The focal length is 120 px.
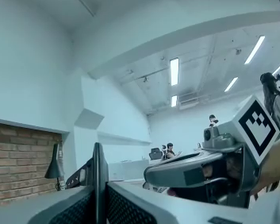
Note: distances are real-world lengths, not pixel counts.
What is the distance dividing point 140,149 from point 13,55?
163.00 inches

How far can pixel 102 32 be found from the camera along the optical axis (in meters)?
1.384

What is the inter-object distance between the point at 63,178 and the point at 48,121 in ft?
1.937

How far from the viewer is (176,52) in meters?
2.993

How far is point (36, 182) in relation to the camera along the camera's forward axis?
1.966ft

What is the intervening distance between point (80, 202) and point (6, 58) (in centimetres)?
113.4

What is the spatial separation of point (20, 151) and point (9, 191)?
0.319 metres

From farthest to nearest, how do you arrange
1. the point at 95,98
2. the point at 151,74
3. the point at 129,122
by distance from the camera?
the point at 151,74, the point at 129,122, the point at 95,98

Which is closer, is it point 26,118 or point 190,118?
point 26,118

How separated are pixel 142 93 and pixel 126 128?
1.965 meters

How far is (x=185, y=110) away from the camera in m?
5.587

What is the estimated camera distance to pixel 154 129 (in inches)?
219.89

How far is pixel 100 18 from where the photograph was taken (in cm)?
146.7

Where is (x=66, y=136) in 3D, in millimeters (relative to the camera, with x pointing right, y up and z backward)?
(-726, -240, -1019)

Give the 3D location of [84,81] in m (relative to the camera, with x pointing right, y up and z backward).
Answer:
(-0.586, 0.350, -1.196)

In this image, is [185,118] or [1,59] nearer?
[1,59]

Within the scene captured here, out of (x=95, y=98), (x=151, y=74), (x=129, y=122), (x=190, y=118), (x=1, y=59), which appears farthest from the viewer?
(x=190, y=118)

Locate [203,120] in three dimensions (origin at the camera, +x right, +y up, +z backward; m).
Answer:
(2.842, -0.325, -5.410)

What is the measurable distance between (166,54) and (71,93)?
103.24 inches

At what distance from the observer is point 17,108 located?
537mm

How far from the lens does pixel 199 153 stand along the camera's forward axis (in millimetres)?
180

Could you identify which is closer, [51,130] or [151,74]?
[51,130]

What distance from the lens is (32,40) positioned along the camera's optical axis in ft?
2.557
